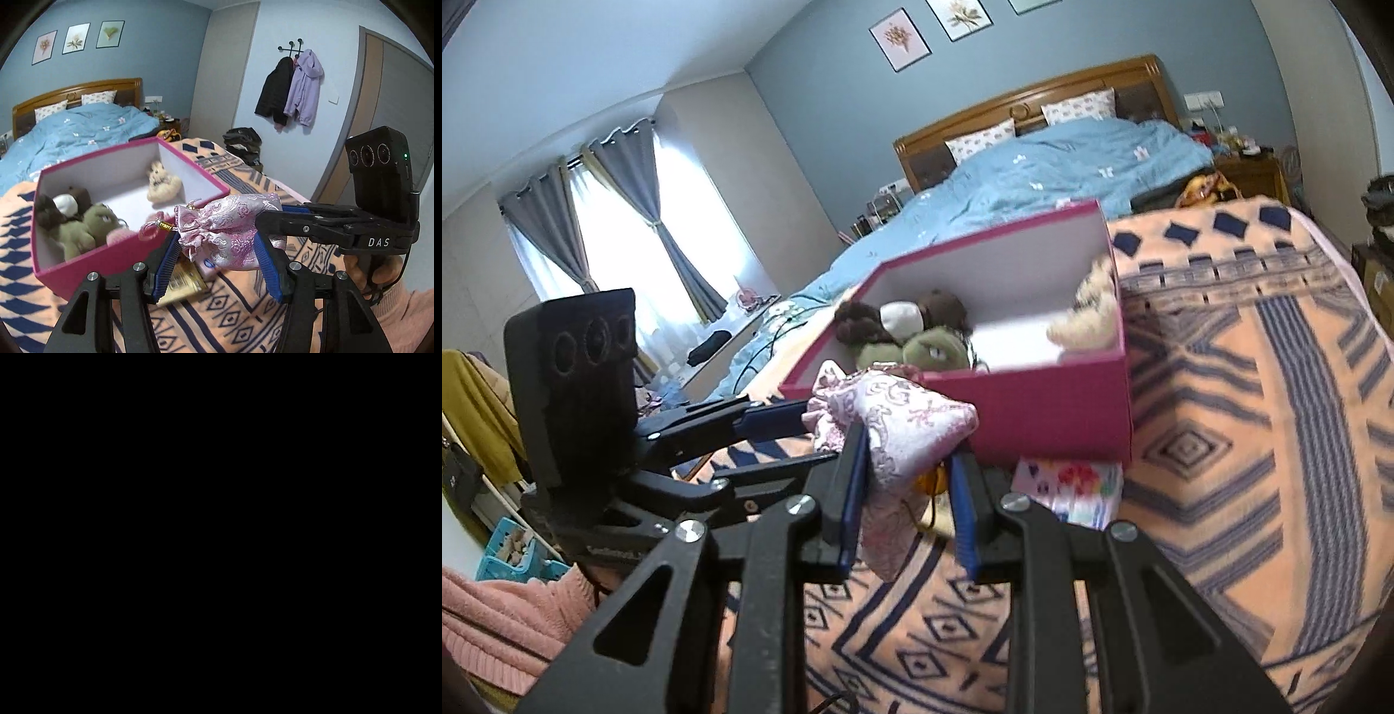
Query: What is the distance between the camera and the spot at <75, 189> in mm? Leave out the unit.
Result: 243
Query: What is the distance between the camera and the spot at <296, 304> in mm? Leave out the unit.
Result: 51
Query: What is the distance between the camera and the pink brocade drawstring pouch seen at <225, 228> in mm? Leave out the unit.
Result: 115
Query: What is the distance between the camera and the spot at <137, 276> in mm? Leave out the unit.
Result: 65
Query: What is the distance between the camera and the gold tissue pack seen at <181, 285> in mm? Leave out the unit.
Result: 194
